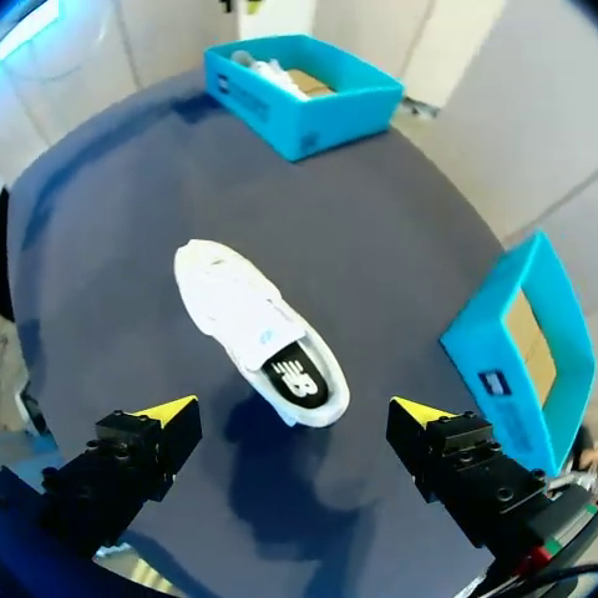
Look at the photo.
Q1. Is the black insole near 290,368 nearer the camera than the shoe, or is it the reverse? Tell me briefly.
A1. Closer: the shoe

Q2. How much is the width of the shoe (mm)? Tell me briefly.
A2. About 79 mm, judging by the image.

Q3. So how far away from us is the box near 300,127 in this picture (mm)? Tell me briefly.
A3. Estimated at 363 mm.

